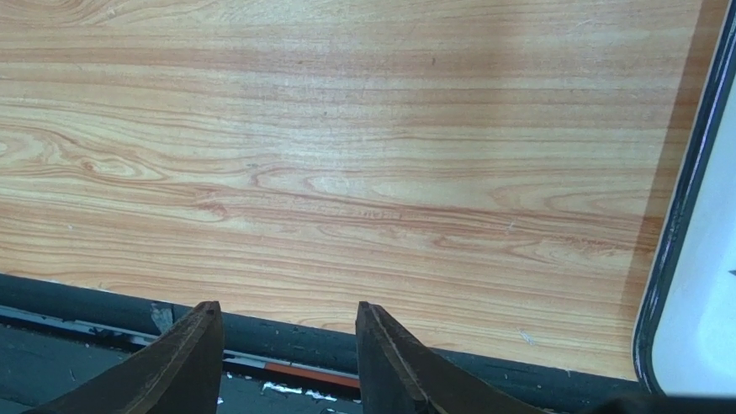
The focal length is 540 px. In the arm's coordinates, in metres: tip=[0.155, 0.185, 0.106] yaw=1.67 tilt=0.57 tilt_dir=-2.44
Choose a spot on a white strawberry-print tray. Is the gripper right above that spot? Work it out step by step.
White strawberry-print tray: pixel (735, 324)
Where the gripper would land: (366, 204)
Error right in the picture ≈ 0.139 m
Error up in the picture ≈ -0.030 m
Picture right, in the arm's axes = (cos(yaw), sin(yaw)) = (cos(1.67), sin(1.67)) = (-0.099, 0.995)
Picture up, in the arm's axes = (-sin(yaw), cos(yaw)) = (-0.995, -0.099)
Move = error right · picture right + error up · picture up = 0.139 · (-0.099, 0.995) + (-0.030) · (-0.995, -0.099) = (0.016, 0.141) m
Goal = tip + move = (0.155, 0.185) + (0.016, 0.141) = (0.171, 0.326) m
Distance to move = √(0.016² + 0.141²) = 0.142 m
Lined up (within 0.02 m)? 0.142 ≥ 0.02, so no
